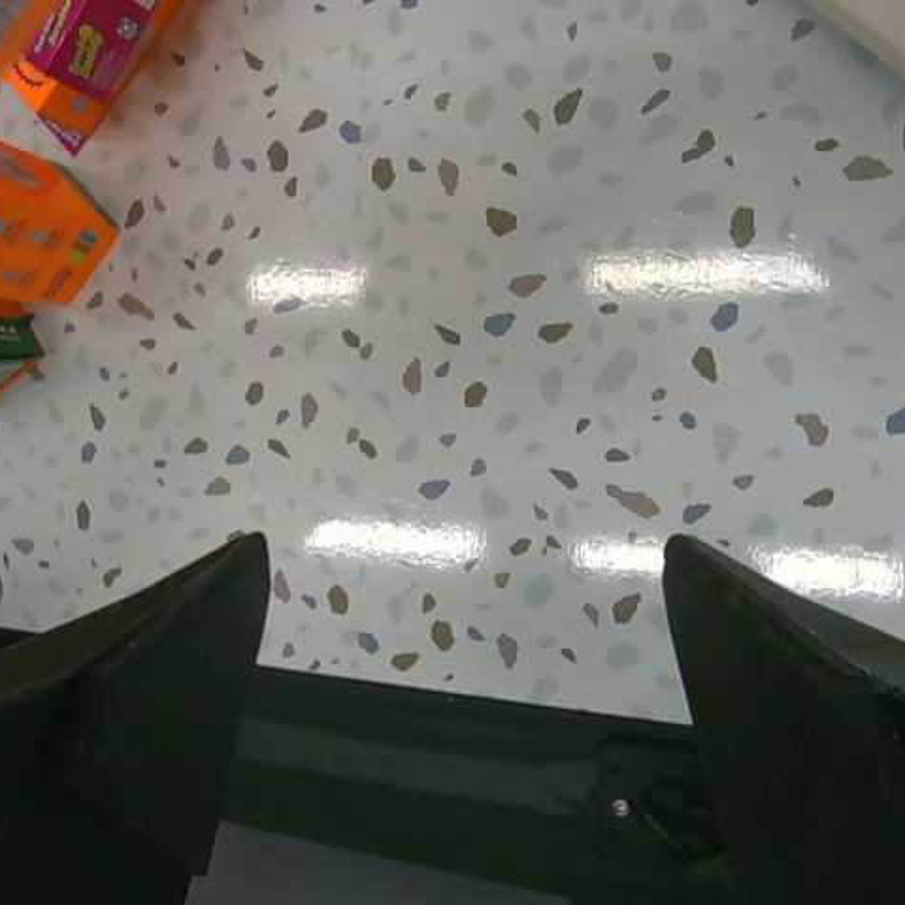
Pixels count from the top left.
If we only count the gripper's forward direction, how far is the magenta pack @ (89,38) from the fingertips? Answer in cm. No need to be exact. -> Roughly 35 centimeters ahead of the tips.
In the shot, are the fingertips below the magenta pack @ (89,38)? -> Yes.
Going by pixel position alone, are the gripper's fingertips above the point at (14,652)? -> Yes.
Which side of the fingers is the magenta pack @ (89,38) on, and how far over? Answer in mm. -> 207 millimeters to the left, approximately.
